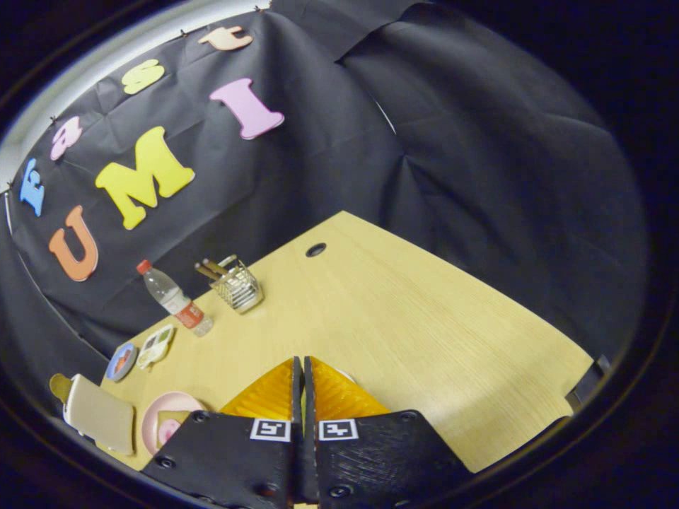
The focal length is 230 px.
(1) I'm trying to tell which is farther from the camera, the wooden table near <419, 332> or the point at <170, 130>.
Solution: The point at <170, 130>
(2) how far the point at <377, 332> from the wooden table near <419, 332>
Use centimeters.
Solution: ~5.8 centimetres
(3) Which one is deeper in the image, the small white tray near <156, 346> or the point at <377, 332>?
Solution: The small white tray near <156, 346>
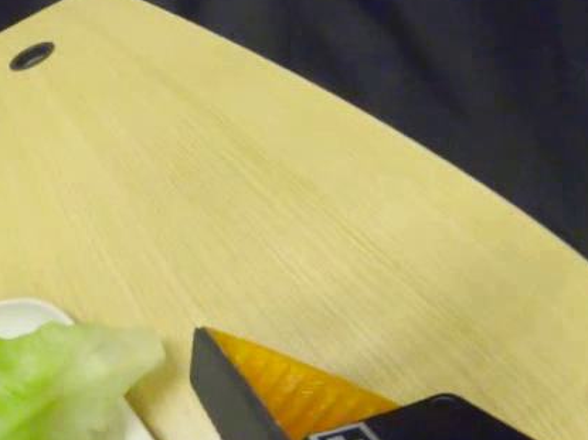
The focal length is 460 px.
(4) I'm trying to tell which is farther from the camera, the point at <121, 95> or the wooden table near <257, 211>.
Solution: The point at <121, 95>
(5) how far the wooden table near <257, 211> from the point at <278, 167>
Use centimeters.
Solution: ~3.6 centimetres
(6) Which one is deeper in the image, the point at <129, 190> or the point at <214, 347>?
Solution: The point at <129, 190>
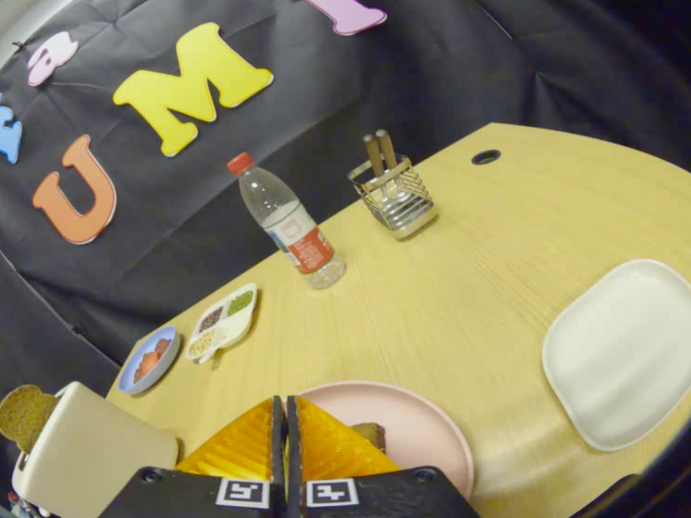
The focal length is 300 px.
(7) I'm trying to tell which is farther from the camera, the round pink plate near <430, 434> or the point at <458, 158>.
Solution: The point at <458, 158>
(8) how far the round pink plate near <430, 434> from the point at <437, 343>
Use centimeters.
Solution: ~10.2 centimetres
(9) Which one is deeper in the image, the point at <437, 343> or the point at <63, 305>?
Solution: The point at <63, 305>
